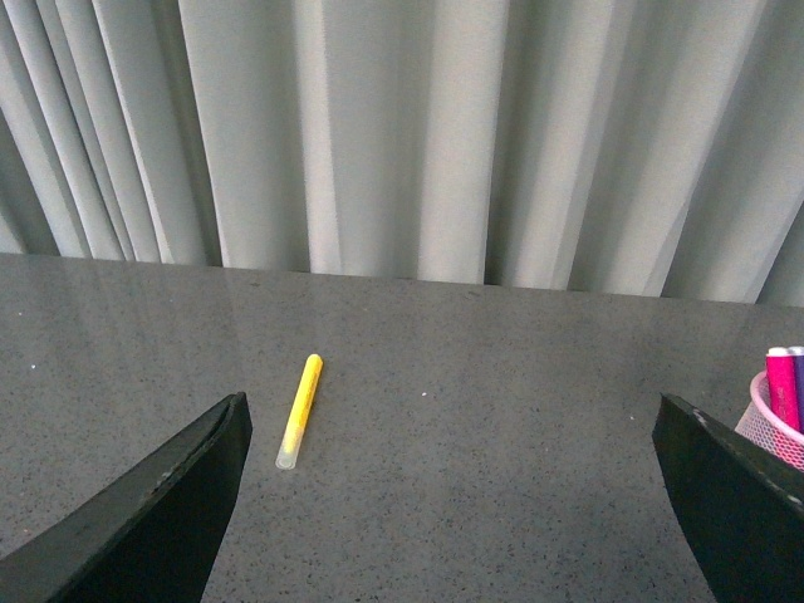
Let me know the depth of the pink pen. (in millimeters) Leave out the unit.
Answer: 346
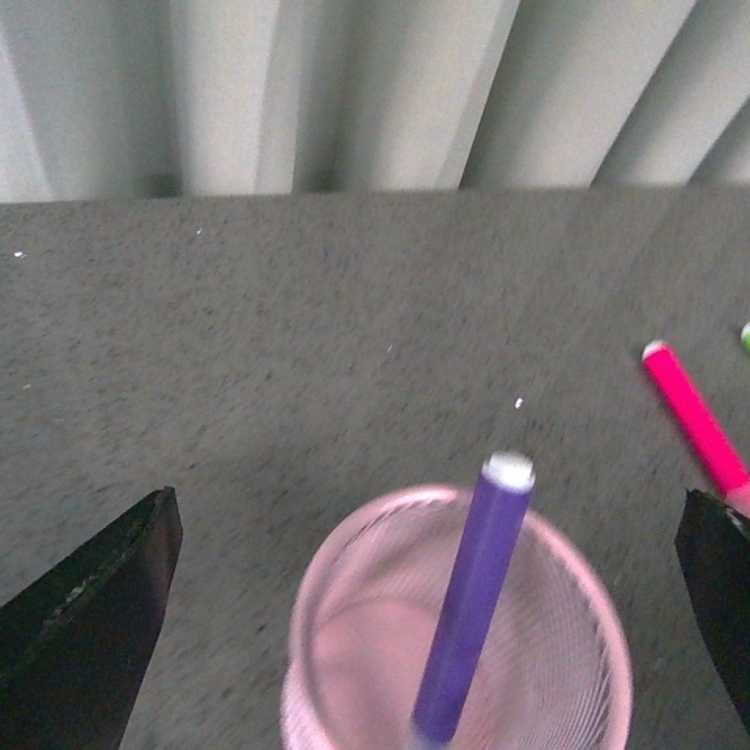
Let me know the depth of the cup. (in millimeters) Leave out the unit.
Answer: 239
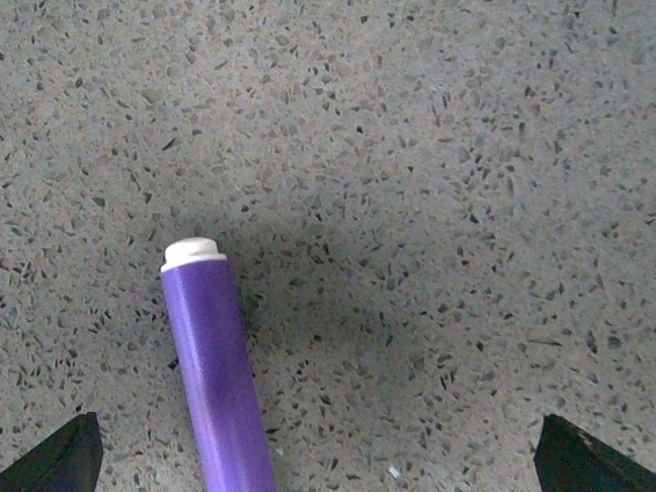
Let me know the depth of the purple pen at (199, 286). (in millimeters) Leave out the unit.
Answer: 119
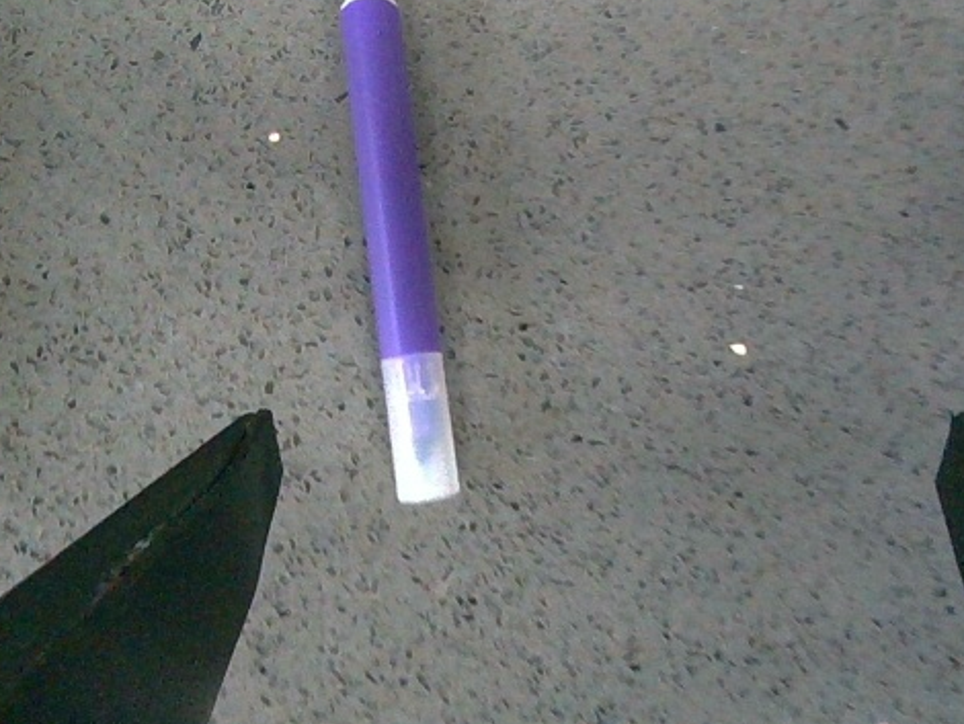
Let me know the depth of the purple pen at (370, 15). (in millimeters) Leave out the unit.
Answer: 209
